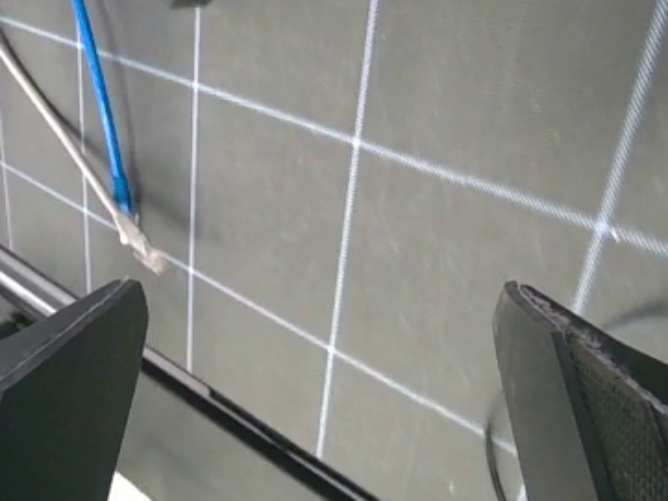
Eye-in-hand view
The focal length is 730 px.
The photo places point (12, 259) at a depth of 567 millimeters.
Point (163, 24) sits 369 millimeters from the camera.
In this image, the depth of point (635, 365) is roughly 100 millimeters.
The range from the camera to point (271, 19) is 322 millimeters.
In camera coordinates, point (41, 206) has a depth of 509 millimeters.
